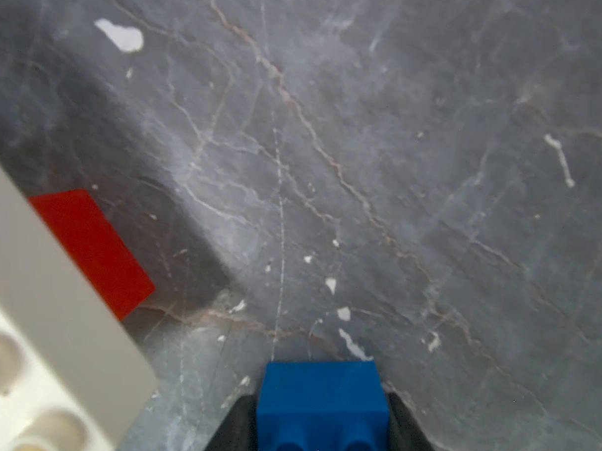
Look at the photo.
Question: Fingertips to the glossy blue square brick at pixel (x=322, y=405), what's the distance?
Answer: 1.6 centimetres.

